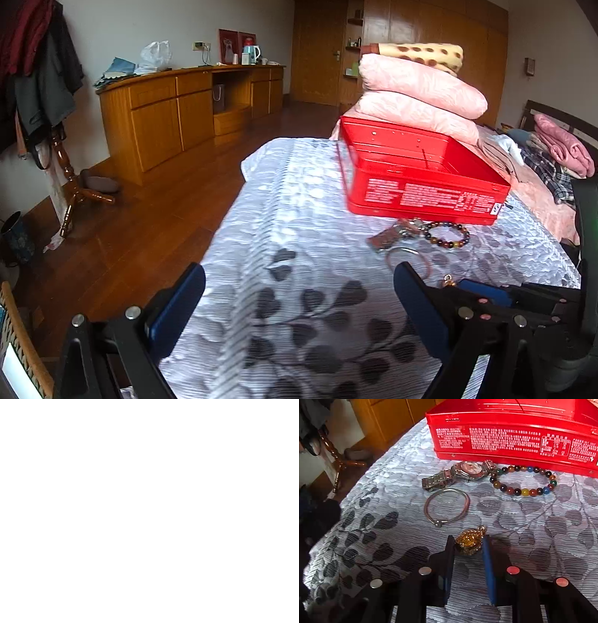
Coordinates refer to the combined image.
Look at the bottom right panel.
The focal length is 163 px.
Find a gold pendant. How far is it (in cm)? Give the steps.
Location: (469, 541)
Edge pixels: (468, 529), (475, 553)
Size in the image = √((475 - 468)² + (553 - 529)²) = 25 px
Physical size ≈ 2.1 cm
Distance from the camera = focal length · physical size / size in the image = 163 · 2.1 / 25 = 13.7 cm
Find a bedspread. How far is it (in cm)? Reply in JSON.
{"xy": [587, 530], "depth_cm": 12.0}
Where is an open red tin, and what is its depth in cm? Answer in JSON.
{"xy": [521, 442], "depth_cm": 16.6}
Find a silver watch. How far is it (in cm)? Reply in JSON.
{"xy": [458, 474], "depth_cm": 17.4}
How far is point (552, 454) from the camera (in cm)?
16.3
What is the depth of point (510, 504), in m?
0.15
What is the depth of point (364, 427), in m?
1.35
